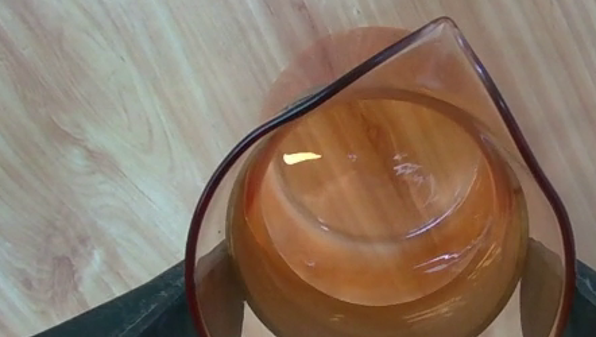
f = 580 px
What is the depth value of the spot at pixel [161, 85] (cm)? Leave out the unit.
23

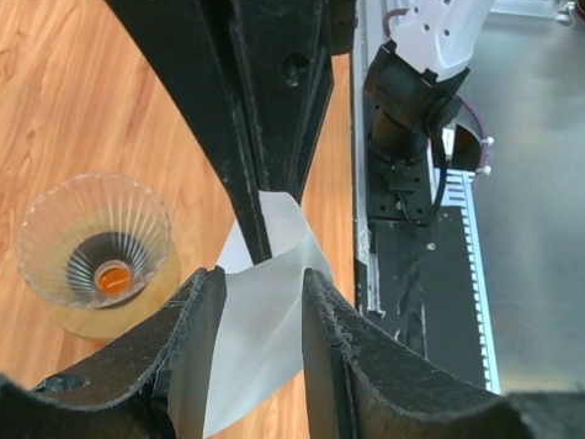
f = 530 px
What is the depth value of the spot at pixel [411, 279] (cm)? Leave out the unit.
55

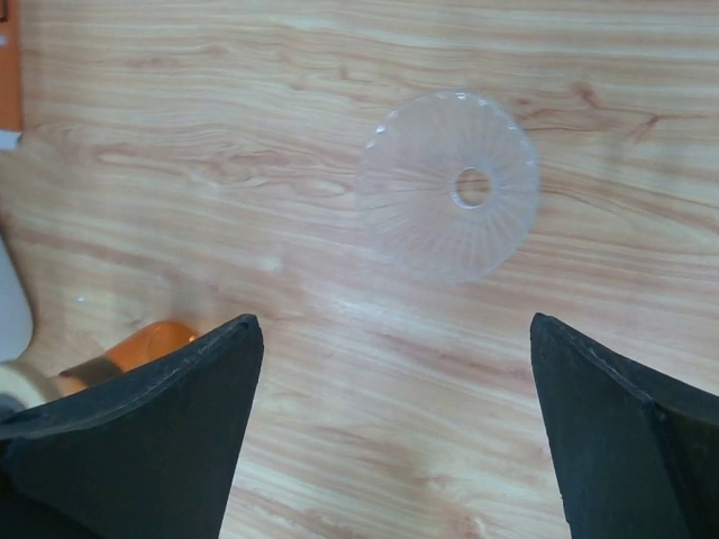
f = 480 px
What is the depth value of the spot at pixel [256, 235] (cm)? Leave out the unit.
40

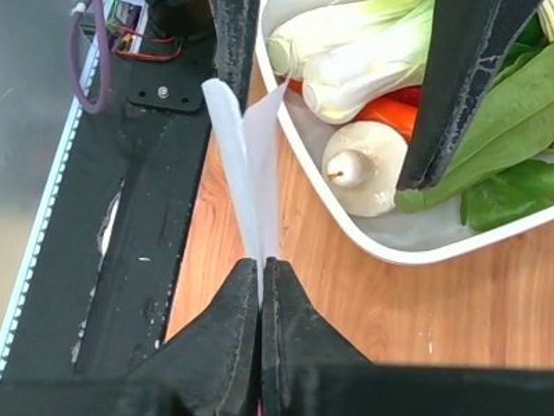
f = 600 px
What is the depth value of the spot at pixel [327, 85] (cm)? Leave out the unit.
47

